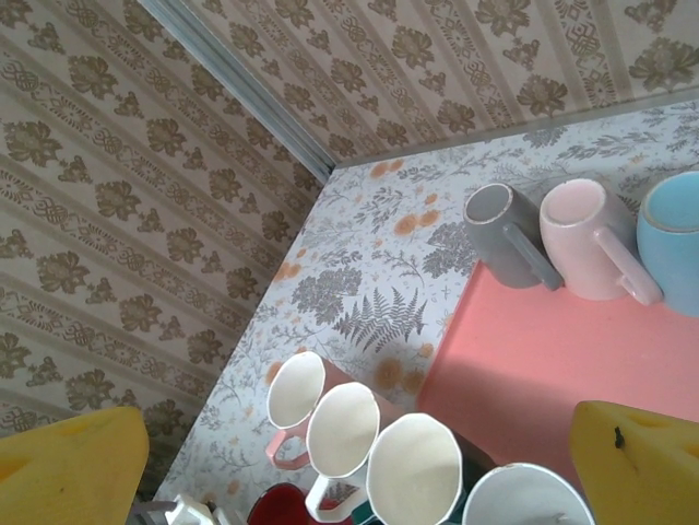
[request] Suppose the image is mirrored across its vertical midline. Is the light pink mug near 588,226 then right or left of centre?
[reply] left
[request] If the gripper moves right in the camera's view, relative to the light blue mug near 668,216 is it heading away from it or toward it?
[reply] toward it
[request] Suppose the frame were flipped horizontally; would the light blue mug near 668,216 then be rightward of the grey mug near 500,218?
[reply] no
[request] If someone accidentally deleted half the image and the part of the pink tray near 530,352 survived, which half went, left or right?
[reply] left
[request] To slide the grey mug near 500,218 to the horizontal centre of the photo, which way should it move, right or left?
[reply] left
